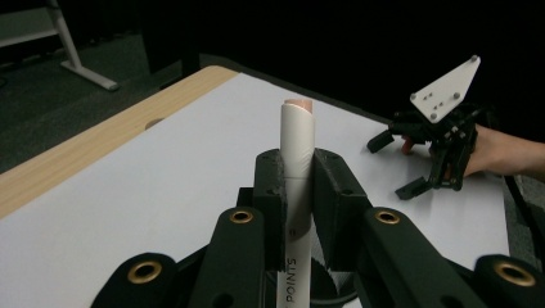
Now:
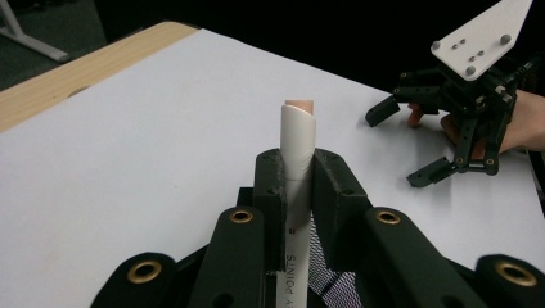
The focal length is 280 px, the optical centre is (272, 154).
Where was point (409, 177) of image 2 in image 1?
[397, 192]
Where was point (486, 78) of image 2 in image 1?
[447, 121]
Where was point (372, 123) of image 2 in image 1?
[372, 150]
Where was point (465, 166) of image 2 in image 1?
[437, 183]
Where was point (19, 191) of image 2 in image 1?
[126, 191]
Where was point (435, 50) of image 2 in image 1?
[412, 100]
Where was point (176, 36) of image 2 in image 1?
[221, 78]
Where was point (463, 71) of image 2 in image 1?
[429, 116]
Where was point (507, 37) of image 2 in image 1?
[457, 94]
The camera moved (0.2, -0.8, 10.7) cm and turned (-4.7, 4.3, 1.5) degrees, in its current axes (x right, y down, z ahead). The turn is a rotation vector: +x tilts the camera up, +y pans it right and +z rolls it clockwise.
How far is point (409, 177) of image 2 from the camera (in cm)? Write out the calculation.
Match in image 1: (397, 192)
Lens distortion: small
Without the rotation = (397, 192) rotated by (4.7, -4.3, -1.5) degrees = (372, 165)
Parallax in x = 372 − 409 = -37 px
Pixels from centre = 372 − 272 = 100 px
Depth = (focal length × move right − pixels from centre × move ahead) ÷ parallax = (280 × 0.2 − 100 × 10.7) ÷ (-37) = (56 − 1070) ÷ (-37) = -1014 ÷ (-37) = 27.4 cm
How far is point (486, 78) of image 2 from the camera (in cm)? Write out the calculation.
Match in image 1: (447, 121)
Lens distortion: small
Without the rotation = (447, 121) rotated by (4.7, -4.3, -1.5) degrees = (420, 95)
Parallax in x = 420 − 486 = -66 px
Pixels from centre = 420 − 272 = 148 px
Depth = (focal length × move right − pixels from centre × move ahead) ÷ parallax = (280 × 0.2 − 148 × 10.7) ÷ (-66) = (56 − 1583.6) ÷ (-66) = -1527.6 ÷ (-66) = 23.1 cm
